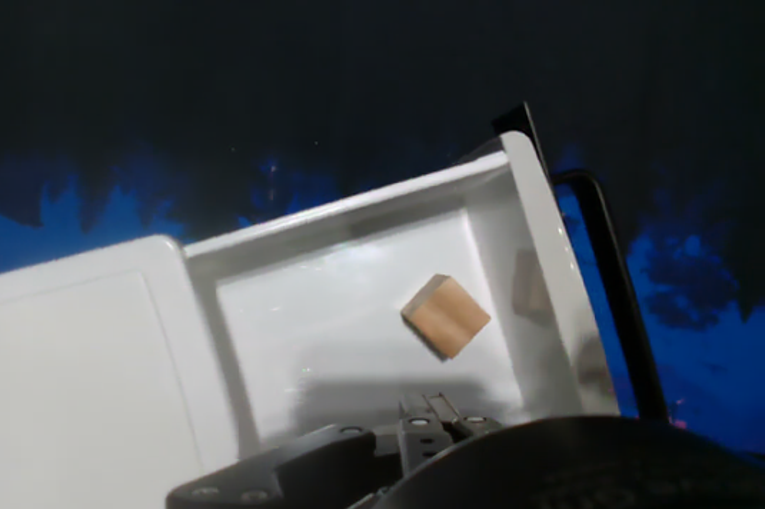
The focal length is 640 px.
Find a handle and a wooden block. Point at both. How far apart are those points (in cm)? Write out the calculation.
Handle: pixel (575, 179), depth ~ 29.3 cm
Wooden block: pixel (442, 312), depth ~ 31.7 cm
Offset in the image plane ~ 8.3 cm
Depth offset = 31.7 - 29.3 = 2.4 cm
Straight-line distance = sqrt(offset in the image plane**2 + depth offset**2) = sqrt(8.3**2 + 2.4**2) = 8.6 cm
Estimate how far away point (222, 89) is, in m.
0.446
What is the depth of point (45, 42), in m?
0.444
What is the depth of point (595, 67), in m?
0.450
